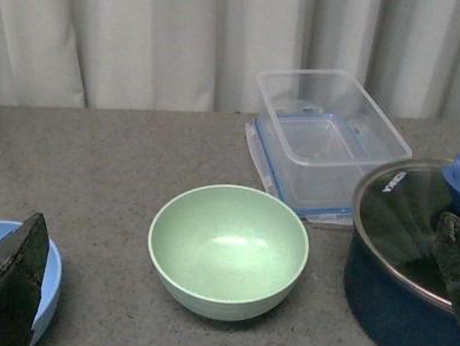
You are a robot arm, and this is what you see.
Approach-axis distance from fingertips to the green bowl at (228,248), please. Use cm.
Approximately 25.2 cm.
